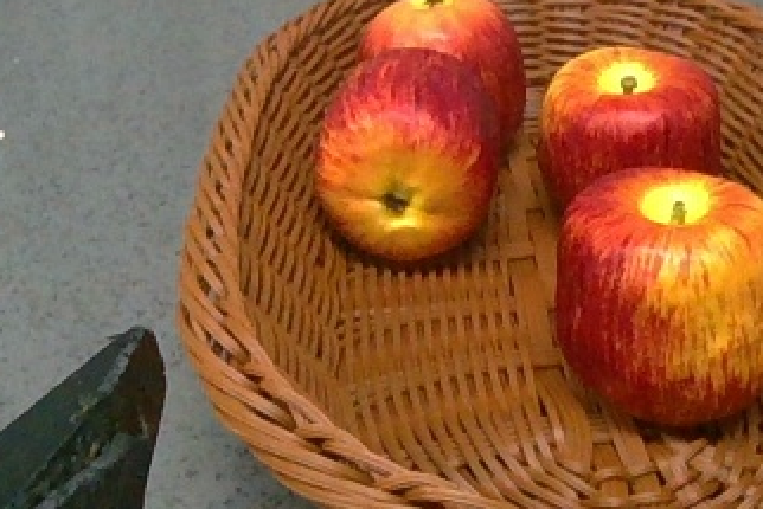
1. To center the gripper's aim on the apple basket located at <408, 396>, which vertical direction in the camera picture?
As shown by the wrist cam, the gripper reaches the apple basket located at <408, 396> in aim by moving down.
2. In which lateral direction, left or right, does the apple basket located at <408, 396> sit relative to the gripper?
To grasp the apple basket located at <408, 396>, the jaws have to slide left.
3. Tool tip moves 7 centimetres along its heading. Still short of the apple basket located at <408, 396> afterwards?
yep
